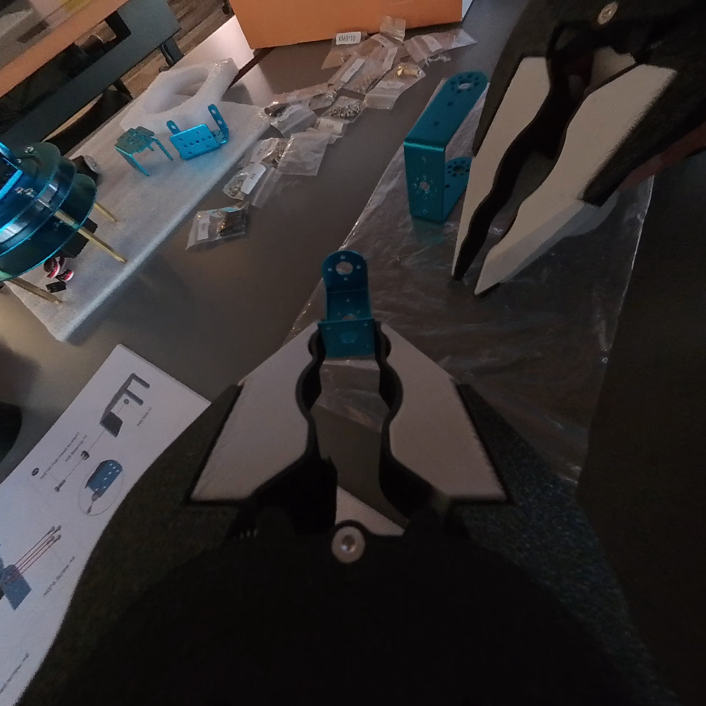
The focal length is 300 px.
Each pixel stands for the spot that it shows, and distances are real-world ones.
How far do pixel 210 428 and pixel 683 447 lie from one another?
19.1 cm

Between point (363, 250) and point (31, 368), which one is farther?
point (31, 368)

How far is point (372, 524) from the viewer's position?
147 mm

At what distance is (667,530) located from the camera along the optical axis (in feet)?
0.395

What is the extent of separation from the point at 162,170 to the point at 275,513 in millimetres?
405

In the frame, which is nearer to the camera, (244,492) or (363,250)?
(244,492)

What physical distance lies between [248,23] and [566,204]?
493mm

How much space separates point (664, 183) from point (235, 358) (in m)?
0.295

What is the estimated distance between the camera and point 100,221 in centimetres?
31.6

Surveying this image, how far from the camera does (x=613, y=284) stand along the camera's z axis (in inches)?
6.49

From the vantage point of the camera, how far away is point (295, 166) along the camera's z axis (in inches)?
10.68

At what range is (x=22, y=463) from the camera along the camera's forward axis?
21.4cm

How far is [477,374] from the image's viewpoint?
164mm

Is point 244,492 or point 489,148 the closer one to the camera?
point 244,492

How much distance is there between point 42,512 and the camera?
193 mm

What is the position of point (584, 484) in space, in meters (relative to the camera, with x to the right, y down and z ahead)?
(0.104, 0.059, 0.133)

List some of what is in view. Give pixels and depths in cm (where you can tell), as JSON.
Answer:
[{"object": "small blue U-bracket", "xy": [343, 302], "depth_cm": 15.2}, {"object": "printed instruction sheet", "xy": [95, 458], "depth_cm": 20.2}, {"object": "larger blue bracket", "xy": [428, 168], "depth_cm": 17.8}, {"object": "orange box", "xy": [343, 19], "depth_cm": 33.8}, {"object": "clear plastic sheet", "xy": [477, 343]}, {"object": "round blue assembly", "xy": [34, 198], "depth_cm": 21.1}]

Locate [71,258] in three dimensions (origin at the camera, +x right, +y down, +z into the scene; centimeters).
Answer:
(-28.5, -9.5, 30.0)
